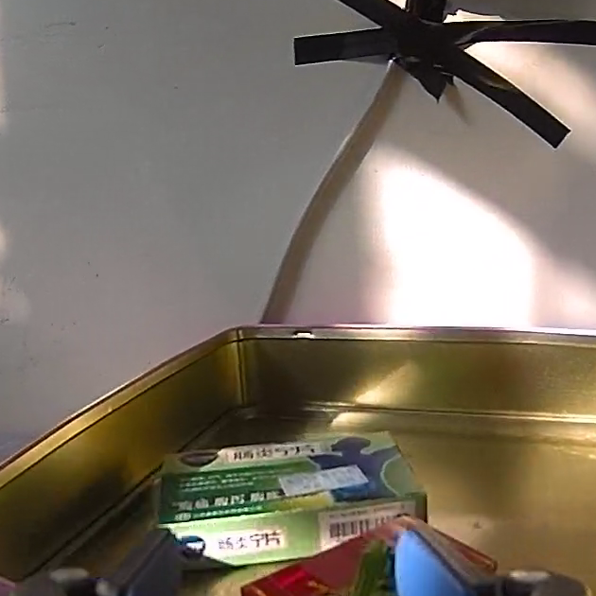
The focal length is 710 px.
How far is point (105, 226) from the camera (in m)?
0.453
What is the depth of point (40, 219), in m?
0.448
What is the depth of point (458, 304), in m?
0.490
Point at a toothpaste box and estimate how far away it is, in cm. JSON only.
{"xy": [288, 499], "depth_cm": 31.6}
